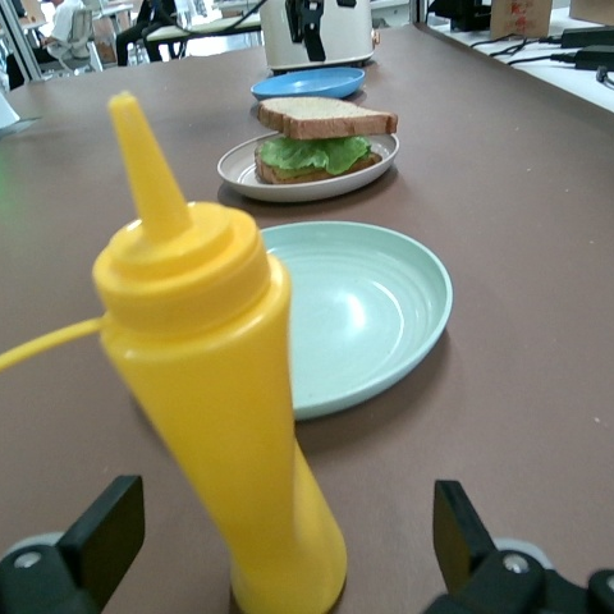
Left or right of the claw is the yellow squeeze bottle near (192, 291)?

Pretty sure it's left.

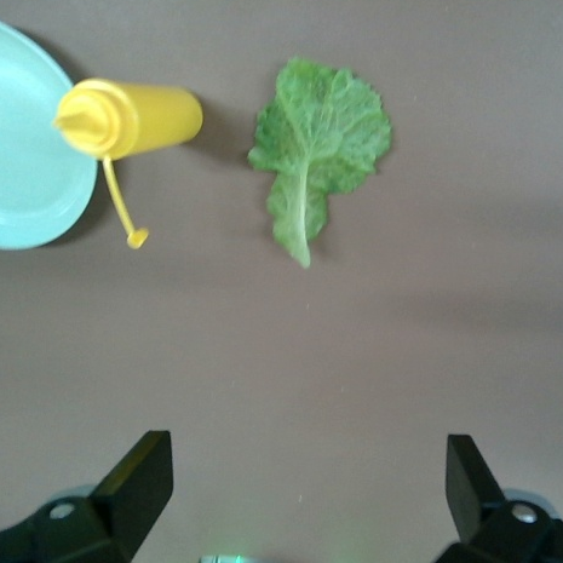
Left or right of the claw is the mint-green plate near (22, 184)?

Pretty sure it's left.

